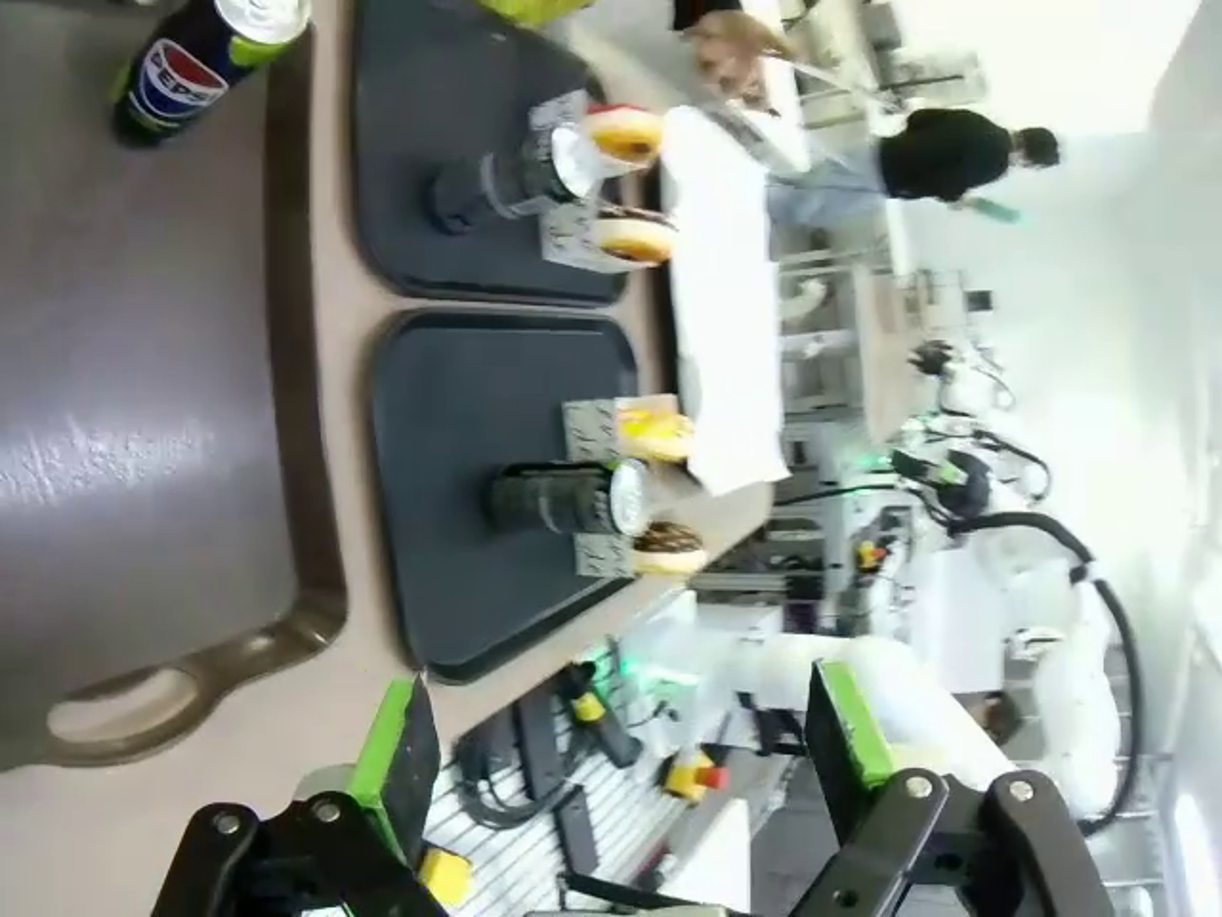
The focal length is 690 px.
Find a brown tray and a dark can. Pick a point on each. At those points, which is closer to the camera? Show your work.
Brown tray: at (172, 543), depth: about 30.0 cm
Dark can: at (575, 497), depth: about 45.3 cm
Comparison: 30.0 < 45.3
Answer: brown tray
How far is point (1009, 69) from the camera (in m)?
2.932
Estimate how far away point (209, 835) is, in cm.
9.5
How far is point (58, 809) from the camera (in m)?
0.224
